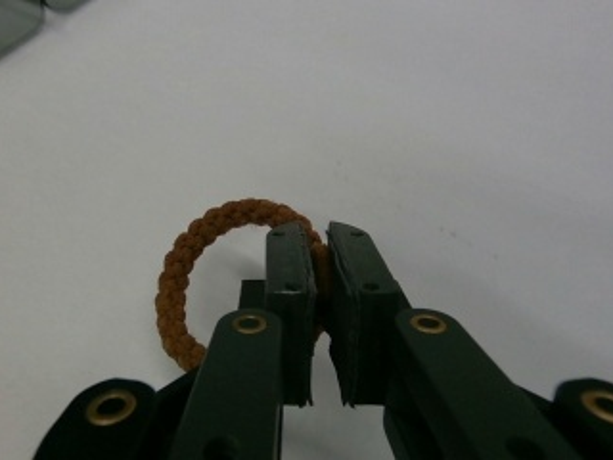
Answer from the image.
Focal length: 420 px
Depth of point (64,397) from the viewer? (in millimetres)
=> 124 mm.
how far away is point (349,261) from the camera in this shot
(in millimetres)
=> I'd say 85 mm.
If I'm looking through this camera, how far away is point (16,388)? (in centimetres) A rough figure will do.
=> 13 cm or so.
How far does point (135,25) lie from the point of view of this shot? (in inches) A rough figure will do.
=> That's 9 in.
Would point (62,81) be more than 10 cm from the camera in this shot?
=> Yes.
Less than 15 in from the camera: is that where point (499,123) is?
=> Yes.
